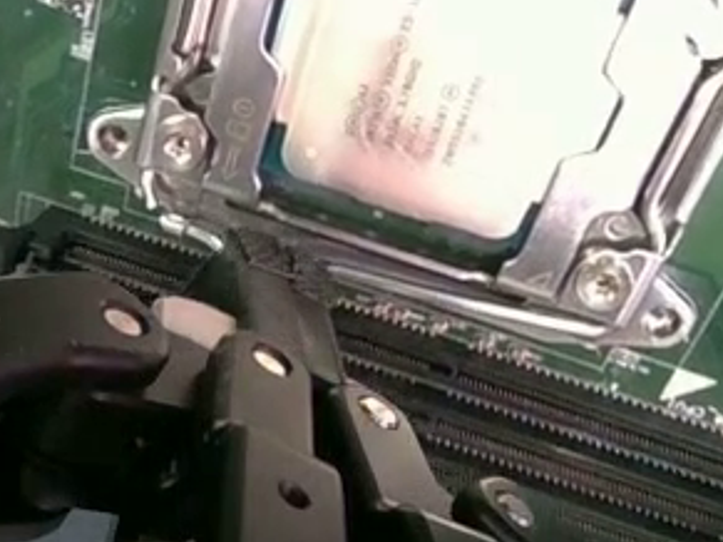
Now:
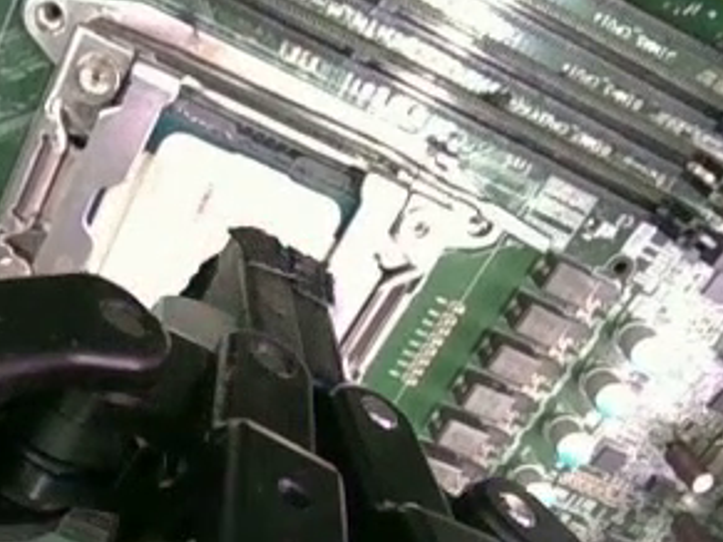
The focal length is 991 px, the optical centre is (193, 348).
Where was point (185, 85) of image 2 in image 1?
out of view
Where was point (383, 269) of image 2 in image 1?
[702, 60]
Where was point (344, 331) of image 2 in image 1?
[648, 165]
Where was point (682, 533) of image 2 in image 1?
out of view
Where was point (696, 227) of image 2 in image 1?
out of view
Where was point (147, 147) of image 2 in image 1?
out of view
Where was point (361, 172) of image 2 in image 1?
out of view
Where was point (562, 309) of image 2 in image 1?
out of view
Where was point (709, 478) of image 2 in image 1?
out of view
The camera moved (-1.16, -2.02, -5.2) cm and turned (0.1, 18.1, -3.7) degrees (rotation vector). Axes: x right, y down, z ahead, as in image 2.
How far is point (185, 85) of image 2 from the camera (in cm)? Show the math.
In image 1: out of view, so can't triangulate
Estimated depth ≈ 18.4 cm
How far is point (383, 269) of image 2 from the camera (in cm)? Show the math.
In image 1: (702, 60)
Lens distortion: small
Without the rotation = (702, 60) rotated by (-0.1, -18.1, 3.7) degrees = (367, 112)
Shift in y = 112 - 269 = -157 px
Pixels from centre = 112 - 348 = -236 px
Depth = (focal length × move down - pixels from centre × move ahead) / shift = (991 × (-2.02) - (-236) × (-5.2)) / (-157) = (-2001.82 - 1227.2) / (-157) = -3229.02 / (-157) = 20.6 cm
